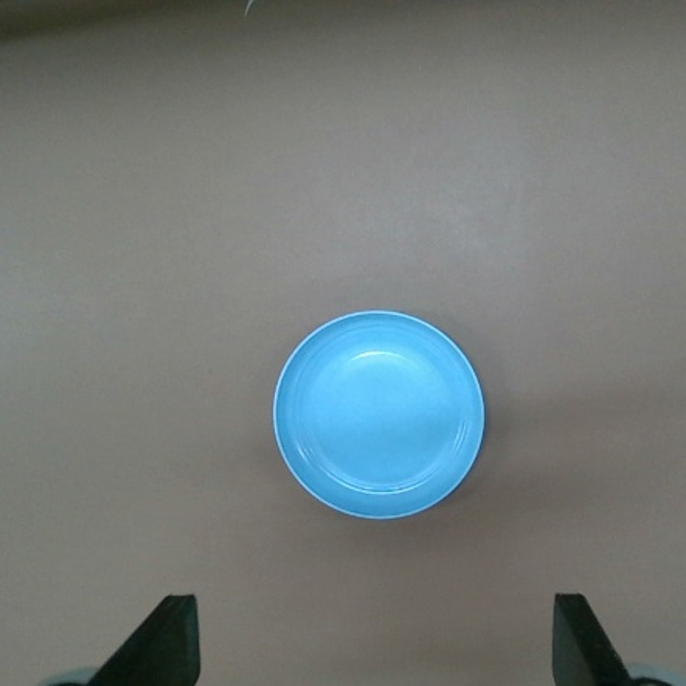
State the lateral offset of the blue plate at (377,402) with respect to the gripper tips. Left by 2.7 centimeters
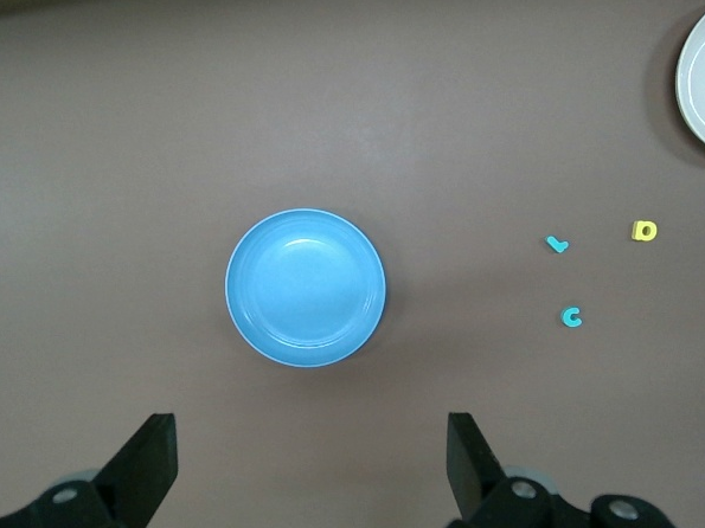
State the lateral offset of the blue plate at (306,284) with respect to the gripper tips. Left by 3.6 centimeters
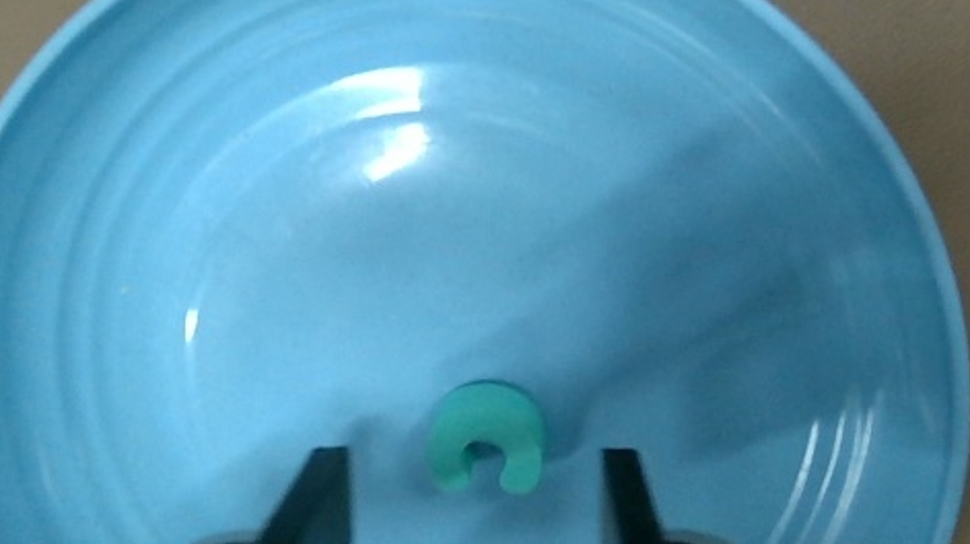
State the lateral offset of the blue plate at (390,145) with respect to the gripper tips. Left by 1.7 centimeters
